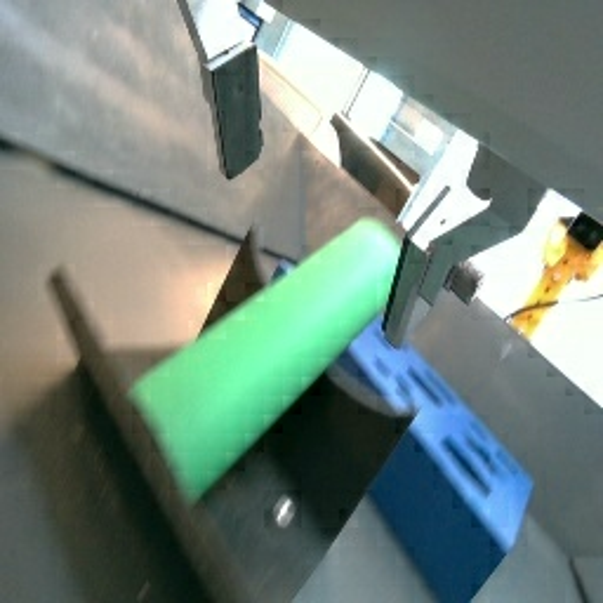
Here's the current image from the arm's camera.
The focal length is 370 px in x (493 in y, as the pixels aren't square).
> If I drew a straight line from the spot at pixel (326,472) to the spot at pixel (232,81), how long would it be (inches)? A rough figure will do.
6
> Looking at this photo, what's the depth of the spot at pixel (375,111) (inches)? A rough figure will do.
142
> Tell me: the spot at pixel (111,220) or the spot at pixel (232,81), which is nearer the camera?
spot at pixel (232,81)
